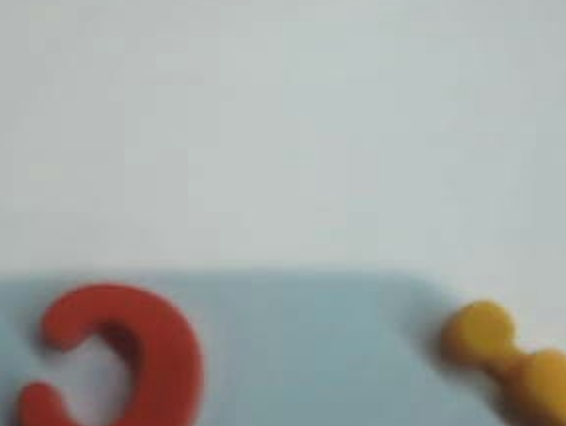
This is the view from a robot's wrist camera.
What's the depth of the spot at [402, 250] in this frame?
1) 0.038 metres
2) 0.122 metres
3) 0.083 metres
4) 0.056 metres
2)
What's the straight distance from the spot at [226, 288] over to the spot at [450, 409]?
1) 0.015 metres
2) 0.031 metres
2)
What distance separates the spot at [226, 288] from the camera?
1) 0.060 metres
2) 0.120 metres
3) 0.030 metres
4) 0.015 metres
2)
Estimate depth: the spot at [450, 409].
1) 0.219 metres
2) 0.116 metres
2)
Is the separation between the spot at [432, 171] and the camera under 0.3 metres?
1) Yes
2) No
1)
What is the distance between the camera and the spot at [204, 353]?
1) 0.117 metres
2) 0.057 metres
1)
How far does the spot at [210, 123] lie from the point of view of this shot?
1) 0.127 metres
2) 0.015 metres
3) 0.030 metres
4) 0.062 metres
1)
